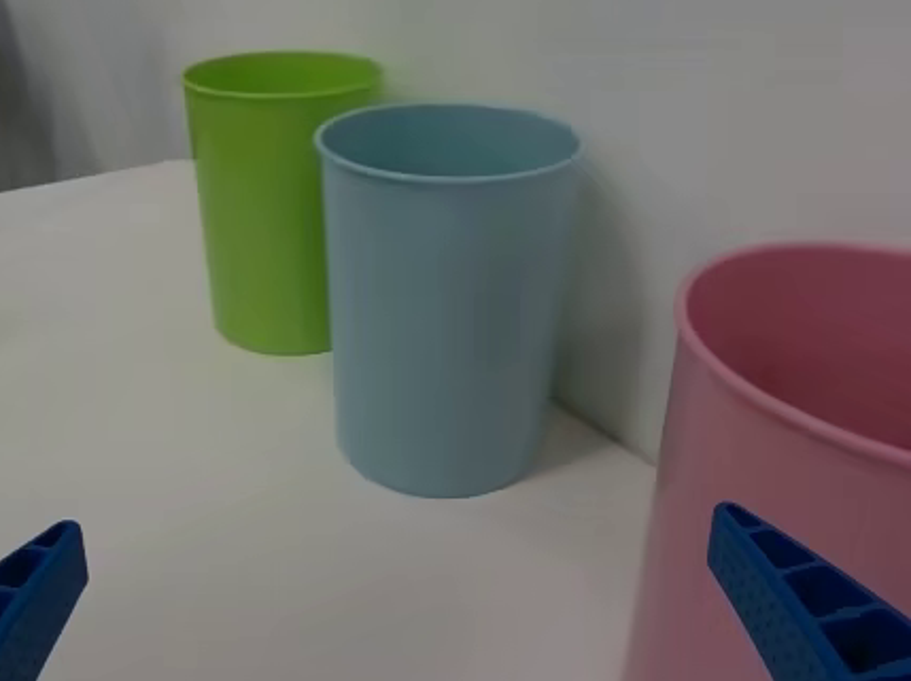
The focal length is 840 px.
The span of the light blue bin at (447, 295) from edge to edge is 146mm.
The overall length of the light blue bin at (447, 295) works out to 266mm.
The vector from the pink bin at (742, 677) to the light blue bin at (447, 295) has a length of 245mm.
